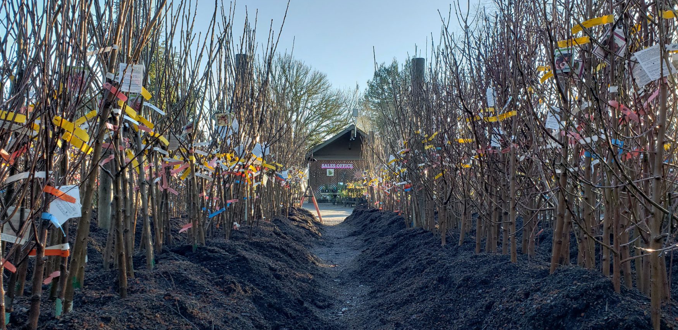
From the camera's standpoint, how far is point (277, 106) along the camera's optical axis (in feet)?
21.5

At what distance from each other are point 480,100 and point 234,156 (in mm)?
2585

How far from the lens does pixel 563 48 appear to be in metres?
2.45

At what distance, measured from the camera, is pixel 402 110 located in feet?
17.3

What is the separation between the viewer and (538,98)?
124 inches

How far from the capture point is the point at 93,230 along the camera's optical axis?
4.93 meters

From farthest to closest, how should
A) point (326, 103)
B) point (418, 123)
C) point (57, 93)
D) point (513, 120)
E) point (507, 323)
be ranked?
1. point (326, 103)
2. point (418, 123)
3. point (513, 120)
4. point (507, 323)
5. point (57, 93)

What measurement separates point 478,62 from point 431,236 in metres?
2.58

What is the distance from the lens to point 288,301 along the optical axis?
11.5ft

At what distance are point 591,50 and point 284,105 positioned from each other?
6032 millimetres

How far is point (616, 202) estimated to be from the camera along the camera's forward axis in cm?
207

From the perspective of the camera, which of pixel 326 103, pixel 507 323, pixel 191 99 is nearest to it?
pixel 507 323

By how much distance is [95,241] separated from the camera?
412 centimetres

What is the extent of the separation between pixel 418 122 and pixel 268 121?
236 centimetres

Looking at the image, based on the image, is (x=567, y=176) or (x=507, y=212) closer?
(x=567, y=176)

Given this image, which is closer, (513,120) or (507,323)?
(507,323)

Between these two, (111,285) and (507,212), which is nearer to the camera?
(111,285)

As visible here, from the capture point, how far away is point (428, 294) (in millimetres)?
3496

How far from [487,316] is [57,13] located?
2.59 metres

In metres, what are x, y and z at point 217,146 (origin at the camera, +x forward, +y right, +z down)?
(5.01, -1.35, -0.21)

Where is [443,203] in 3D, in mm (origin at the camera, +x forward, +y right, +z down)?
(4470, 1053, 389)

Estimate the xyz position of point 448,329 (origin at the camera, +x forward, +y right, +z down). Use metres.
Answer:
(2.81, 0.69, 1.05)

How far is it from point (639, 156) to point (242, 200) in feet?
14.5
